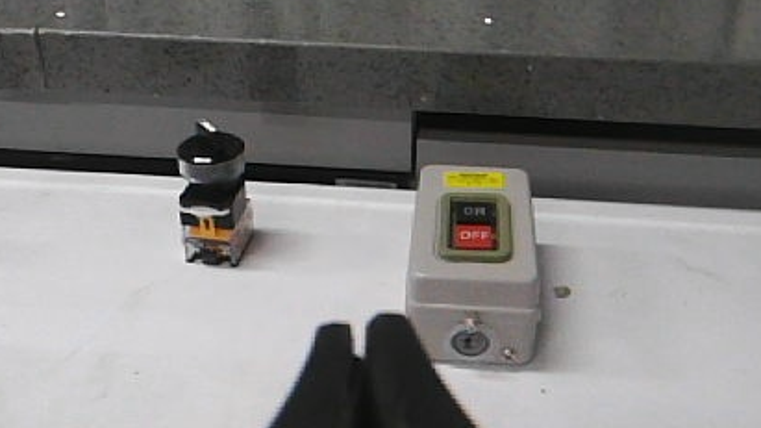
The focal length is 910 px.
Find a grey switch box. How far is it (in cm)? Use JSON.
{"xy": [474, 289], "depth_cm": 39.9}
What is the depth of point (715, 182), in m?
0.54
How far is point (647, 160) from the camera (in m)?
0.54
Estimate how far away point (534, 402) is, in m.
0.40
